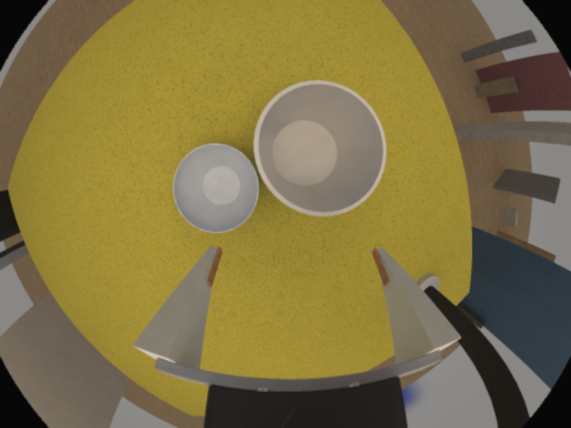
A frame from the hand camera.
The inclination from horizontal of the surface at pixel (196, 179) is 49°.
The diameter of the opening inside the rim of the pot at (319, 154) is 12.7 cm.
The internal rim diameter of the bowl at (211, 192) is 10.6 cm.
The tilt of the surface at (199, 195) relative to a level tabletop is 48°.
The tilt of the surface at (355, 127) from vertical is 10°.
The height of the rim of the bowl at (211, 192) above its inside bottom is 4.3 cm.
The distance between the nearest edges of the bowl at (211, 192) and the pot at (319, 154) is 1.1 cm.
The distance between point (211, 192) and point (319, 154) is 16.1 cm.
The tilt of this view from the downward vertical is 15°.
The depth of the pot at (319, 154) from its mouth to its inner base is 9.3 cm.
